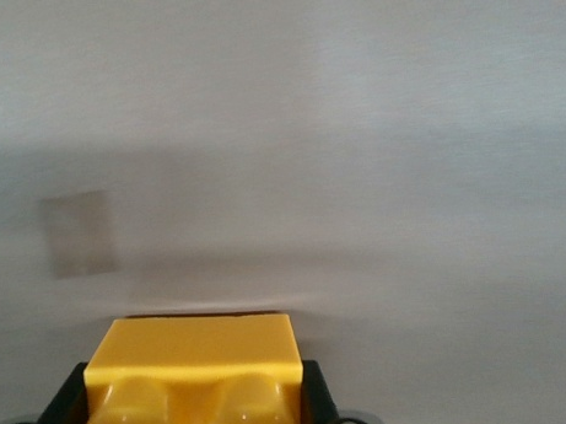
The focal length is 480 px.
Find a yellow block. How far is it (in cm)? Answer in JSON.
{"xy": [184, 387], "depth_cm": 13.7}
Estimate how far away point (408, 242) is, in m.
0.178
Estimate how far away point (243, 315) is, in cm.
18.0
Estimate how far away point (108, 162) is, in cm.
17.0
